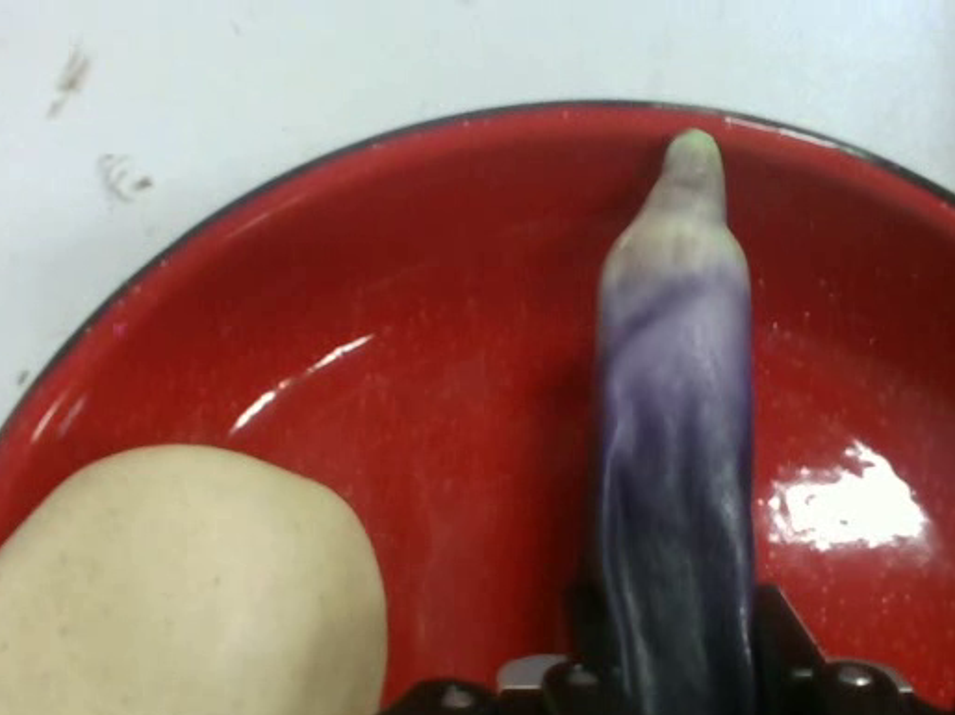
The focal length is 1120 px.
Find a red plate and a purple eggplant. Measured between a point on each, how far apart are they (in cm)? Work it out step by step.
Red plate: pixel (449, 278), depth ≈ 25.0 cm
Purple eggplant: pixel (679, 447), depth ≈ 17.4 cm
Offset across the image ≈ 5.4 cm
Depth offset = 25.0 − 17.4 = 7.6 cm
Straight-line distance = √(offset across the image² + depth offset²) = √(5.4² + 7.6²) = 9.3 cm
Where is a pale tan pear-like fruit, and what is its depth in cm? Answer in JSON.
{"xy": [171, 649], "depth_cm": 17.0}
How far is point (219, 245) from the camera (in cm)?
23.1
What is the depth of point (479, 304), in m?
0.252
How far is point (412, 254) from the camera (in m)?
0.247
